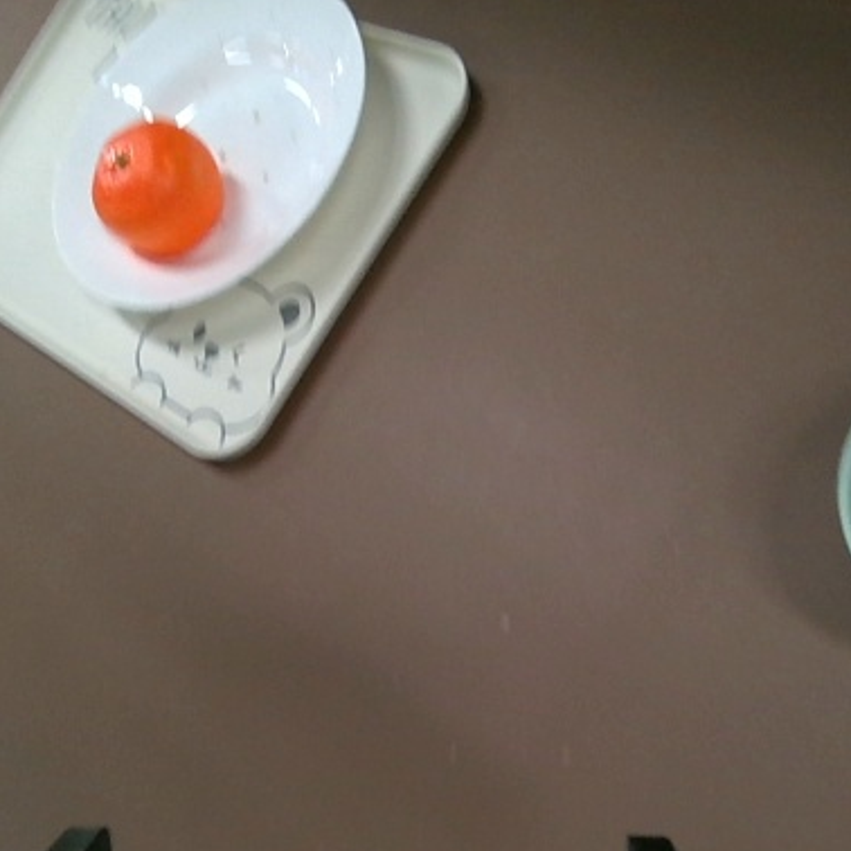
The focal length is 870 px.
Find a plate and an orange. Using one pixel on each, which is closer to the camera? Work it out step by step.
Plate: at (273, 106), depth ≈ 54.2 cm
Orange: at (158, 187), depth ≈ 49.0 cm
Compare the depths: 49.0 < 54.2
Answer: orange
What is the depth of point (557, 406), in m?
0.421
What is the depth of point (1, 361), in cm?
59.1
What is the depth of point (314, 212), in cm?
50.8
